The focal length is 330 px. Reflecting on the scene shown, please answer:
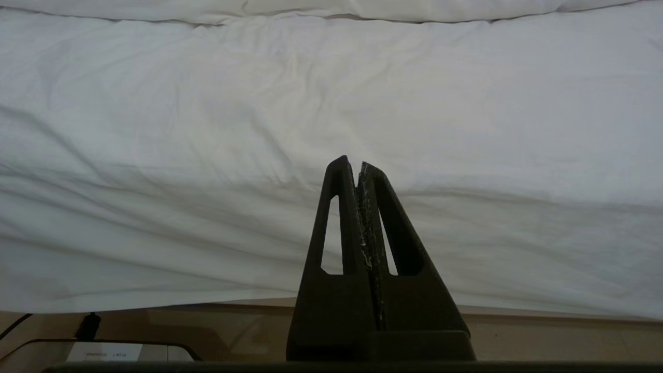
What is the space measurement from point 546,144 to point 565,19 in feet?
0.791

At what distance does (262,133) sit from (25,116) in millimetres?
228

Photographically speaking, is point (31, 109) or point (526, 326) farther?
point (526, 326)

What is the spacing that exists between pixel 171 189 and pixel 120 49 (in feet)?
0.596

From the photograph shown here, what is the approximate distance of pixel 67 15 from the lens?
1.380 feet

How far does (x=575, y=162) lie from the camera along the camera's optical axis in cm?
32.8

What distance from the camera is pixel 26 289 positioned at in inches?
17.84

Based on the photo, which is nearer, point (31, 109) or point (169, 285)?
point (31, 109)

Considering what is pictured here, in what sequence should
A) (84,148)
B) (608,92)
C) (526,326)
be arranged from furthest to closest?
(526,326), (608,92), (84,148)

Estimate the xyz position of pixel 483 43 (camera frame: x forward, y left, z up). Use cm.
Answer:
(40.9, -18.3, 17.6)

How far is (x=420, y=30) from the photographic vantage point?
1.383ft

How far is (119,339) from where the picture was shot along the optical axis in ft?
2.413

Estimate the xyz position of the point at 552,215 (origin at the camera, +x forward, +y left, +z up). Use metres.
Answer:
(0.339, -0.222, -0.028)

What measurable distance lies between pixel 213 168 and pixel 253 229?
76 millimetres

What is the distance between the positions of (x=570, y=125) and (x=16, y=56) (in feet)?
1.943

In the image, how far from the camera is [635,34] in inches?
16.81

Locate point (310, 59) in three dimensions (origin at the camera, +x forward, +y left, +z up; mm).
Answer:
(372, 26, 142)

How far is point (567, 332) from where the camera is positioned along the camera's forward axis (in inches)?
29.36

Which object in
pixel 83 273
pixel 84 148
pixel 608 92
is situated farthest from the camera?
pixel 83 273

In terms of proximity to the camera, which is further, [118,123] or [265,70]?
[265,70]

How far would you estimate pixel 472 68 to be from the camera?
14.82 inches

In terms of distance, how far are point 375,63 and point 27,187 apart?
14.97 inches

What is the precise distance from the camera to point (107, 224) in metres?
0.372
